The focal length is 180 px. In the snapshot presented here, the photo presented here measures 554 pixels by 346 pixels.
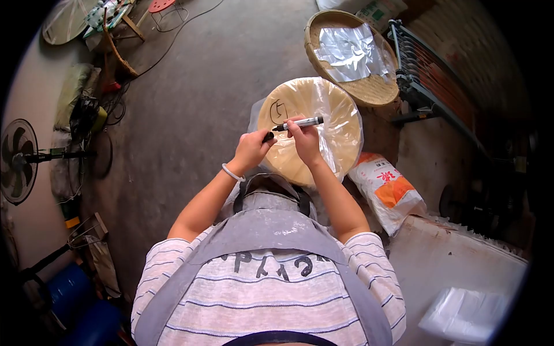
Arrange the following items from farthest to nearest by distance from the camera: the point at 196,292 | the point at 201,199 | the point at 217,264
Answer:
the point at 201,199
the point at 217,264
the point at 196,292

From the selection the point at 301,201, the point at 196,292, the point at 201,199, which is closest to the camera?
the point at 196,292

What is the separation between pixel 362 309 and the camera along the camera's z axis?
14.3 cm

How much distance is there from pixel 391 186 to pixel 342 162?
61.0cm

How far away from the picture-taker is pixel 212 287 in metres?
0.171

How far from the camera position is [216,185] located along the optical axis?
38.6cm

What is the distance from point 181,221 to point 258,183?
1.093 feet

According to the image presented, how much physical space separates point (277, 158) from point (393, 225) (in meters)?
0.877

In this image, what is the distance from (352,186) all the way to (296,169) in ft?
3.647

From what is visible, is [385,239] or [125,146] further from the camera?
[125,146]

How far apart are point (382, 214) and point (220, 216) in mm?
981

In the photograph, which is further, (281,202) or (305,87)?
(305,87)

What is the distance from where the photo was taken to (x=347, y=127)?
0.573m

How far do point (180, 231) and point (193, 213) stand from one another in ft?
0.166

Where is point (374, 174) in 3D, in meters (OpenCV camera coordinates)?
(0.714, 0.001, 1.071)

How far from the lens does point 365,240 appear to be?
291mm

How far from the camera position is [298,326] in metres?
0.129

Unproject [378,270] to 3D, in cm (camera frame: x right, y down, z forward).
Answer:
(15.9, 14.1, 19.7)

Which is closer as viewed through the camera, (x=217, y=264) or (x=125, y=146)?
(x=217, y=264)

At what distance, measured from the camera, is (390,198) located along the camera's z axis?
906 mm

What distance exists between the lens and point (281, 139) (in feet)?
1.830

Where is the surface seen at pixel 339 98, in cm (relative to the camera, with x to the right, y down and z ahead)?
(23.9, -26.3, 54.1)

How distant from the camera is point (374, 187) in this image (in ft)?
3.365
